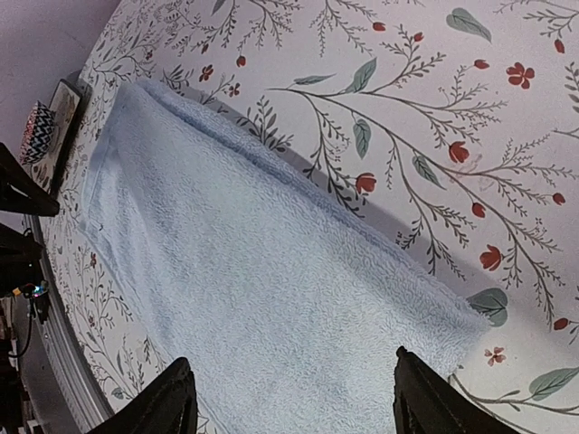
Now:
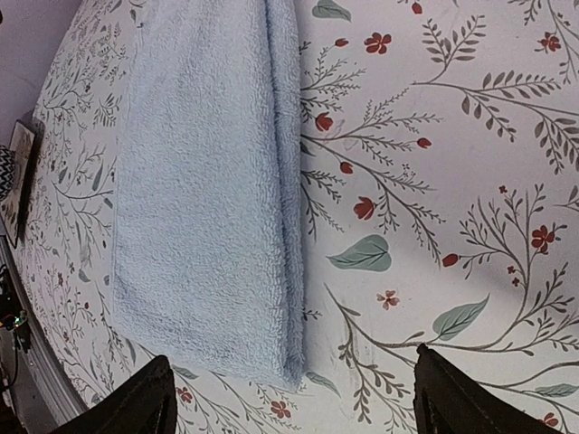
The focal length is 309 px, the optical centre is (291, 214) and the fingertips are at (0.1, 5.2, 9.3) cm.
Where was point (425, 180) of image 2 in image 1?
[554, 239]
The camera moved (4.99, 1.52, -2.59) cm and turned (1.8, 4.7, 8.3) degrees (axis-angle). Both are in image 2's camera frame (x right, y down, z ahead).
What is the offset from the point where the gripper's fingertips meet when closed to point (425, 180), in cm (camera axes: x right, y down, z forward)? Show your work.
In image 1: (554, 239)
Lens distortion: too large to triangulate
Estimated depth ~ 14.6 cm
Right of the camera ~ 6.8 cm
Down from the camera ~ -1.7 cm
Offset = (right, down, depth) - fingertips = (6.8, -1.7, 14.6) - (0.1, 5.2, 9.3) = (6.7, -6.9, 5.3) cm
Would closing now pinch that exact spot? no
